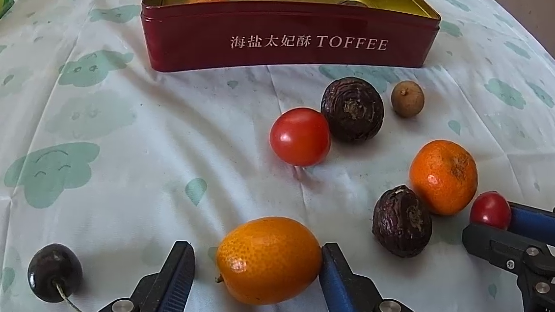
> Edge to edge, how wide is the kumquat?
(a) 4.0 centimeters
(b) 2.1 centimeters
a
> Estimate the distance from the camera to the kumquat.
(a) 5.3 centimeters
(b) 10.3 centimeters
b
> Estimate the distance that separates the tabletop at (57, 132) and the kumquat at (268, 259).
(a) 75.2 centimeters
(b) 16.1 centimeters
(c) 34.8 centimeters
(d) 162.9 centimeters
b
